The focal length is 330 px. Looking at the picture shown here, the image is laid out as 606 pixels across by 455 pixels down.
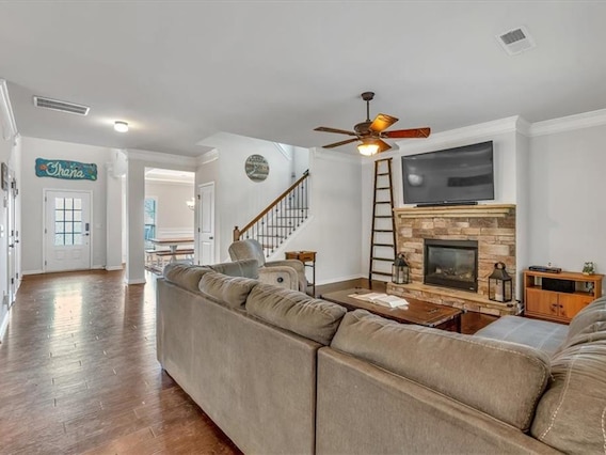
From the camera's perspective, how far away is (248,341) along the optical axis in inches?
64.8

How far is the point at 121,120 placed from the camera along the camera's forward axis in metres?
4.62

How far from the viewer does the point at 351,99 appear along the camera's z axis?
3.76m

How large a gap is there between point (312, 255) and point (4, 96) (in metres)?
4.53

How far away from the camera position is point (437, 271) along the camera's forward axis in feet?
17.4

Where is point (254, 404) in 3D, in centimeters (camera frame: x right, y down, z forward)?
(-23, 84, 159)

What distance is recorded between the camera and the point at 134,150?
653cm

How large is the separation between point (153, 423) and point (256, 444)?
0.89m

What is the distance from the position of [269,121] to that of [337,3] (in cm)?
257

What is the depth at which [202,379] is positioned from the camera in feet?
6.78

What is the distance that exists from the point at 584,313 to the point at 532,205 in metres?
3.71

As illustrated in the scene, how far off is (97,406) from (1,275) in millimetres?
2389

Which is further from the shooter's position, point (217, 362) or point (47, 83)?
point (47, 83)

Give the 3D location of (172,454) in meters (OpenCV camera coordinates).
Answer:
(-0.70, 1.22, 1.81)

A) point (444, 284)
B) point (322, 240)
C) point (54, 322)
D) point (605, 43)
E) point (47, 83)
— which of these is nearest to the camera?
point (605, 43)

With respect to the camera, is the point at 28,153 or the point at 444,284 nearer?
the point at 444,284

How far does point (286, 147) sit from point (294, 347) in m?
6.74

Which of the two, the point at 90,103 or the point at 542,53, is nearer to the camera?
the point at 542,53

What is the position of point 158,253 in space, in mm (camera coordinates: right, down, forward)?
(-3757, 682, 8755)

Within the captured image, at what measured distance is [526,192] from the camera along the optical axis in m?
4.69

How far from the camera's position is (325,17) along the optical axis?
2280 mm

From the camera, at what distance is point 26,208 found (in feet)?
24.9

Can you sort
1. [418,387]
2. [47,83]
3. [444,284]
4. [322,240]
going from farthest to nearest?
[322,240] → [444,284] → [47,83] → [418,387]
